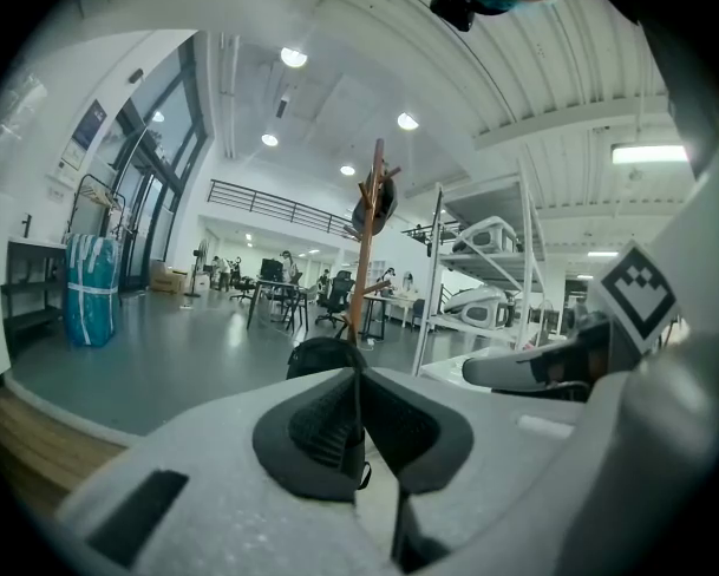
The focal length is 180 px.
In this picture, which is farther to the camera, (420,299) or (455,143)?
(420,299)

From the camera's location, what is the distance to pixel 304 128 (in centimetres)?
381.3

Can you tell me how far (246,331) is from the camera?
7.639 ft

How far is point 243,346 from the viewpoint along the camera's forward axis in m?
1.86

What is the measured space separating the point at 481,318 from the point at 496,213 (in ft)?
2.71

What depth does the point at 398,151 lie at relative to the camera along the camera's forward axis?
15.291 feet

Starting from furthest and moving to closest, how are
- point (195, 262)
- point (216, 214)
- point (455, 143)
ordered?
point (216, 214) → point (195, 262) → point (455, 143)

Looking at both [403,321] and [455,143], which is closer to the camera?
[455,143]

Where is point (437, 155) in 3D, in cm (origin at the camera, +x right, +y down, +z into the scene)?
(240.8, -405.2, 441.7)

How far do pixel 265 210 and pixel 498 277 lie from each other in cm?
619.1

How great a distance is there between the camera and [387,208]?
563 millimetres

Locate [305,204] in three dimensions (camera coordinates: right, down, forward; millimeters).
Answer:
(-1912, -2936, 5754)

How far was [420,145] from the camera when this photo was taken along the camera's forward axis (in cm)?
421.8

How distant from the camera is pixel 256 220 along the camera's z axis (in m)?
4.94

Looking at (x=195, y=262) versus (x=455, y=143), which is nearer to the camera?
(x=455, y=143)

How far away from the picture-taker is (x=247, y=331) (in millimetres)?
2335

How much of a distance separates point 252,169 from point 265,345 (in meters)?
5.73

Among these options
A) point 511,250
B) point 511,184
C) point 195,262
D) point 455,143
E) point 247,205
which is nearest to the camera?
point 511,184

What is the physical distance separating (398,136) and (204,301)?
6.64 metres

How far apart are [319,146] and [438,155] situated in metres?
3.79

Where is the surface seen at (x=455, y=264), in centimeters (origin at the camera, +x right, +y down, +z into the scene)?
(73.3, -17.3, 126.5)

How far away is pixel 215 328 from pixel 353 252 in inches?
217.67

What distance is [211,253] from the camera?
14.563 ft
